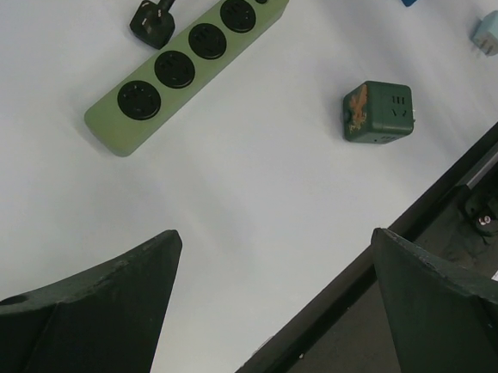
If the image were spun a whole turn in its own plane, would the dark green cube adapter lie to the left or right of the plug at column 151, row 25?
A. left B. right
B. right

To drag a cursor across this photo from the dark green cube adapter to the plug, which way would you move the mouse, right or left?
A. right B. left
B. left

